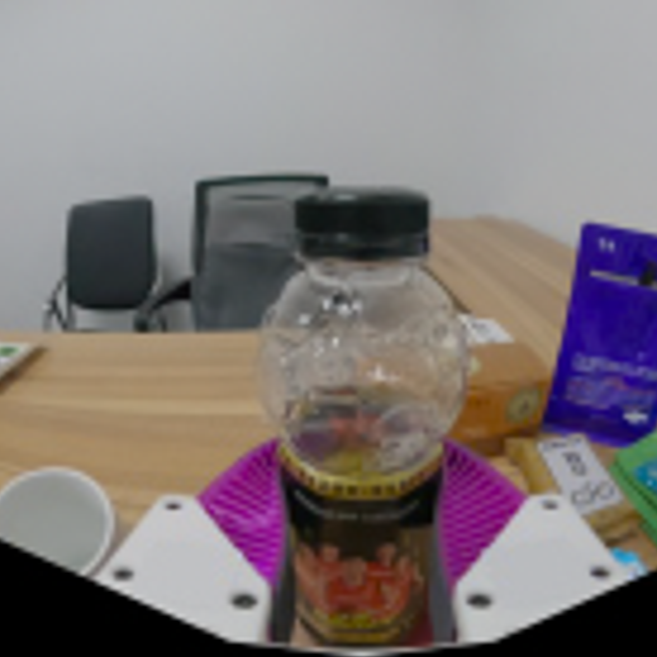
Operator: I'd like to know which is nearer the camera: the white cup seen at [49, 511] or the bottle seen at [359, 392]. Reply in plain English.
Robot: Between the white cup seen at [49, 511] and the bottle seen at [359, 392], the one that comes first in depth is the bottle.
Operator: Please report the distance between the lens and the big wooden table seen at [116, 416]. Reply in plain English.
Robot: The z-distance from the camera to the big wooden table seen at [116, 416] is 389mm.
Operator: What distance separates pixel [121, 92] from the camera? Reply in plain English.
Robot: The depth of pixel [121, 92] is 1317mm.
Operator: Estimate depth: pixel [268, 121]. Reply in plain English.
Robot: In camera coordinates, pixel [268, 121] has a depth of 1438mm.
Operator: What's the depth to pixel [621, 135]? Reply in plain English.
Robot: The camera sees pixel [621, 135] at a depth of 712mm.
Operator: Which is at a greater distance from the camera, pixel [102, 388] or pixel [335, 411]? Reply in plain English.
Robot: Of pixel [102, 388] and pixel [335, 411], the one sitting further away is pixel [102, 388].
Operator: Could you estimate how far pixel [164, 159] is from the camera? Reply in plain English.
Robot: The distance between the lens and pixel [164, 159] is 1458mm.
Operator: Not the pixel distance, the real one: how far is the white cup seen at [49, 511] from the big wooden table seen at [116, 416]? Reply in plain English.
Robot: As the crow flies, the white cup seen at [49, 511] to the big wooden table seen at [116, 416] is 202mm.
